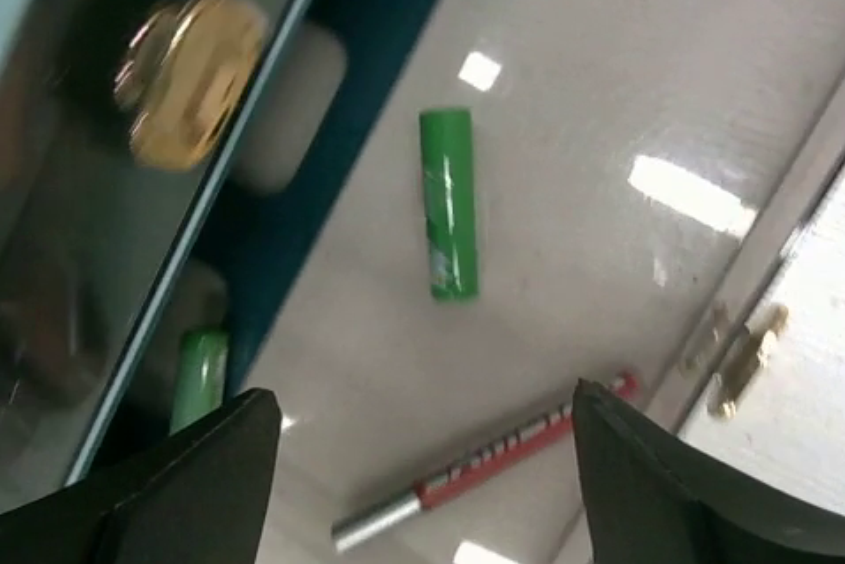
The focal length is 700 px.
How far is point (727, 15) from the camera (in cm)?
23.9
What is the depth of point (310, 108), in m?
0.28
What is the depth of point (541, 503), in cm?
26.3
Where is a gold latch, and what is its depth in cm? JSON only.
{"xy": [750, 358], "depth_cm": 24.2}
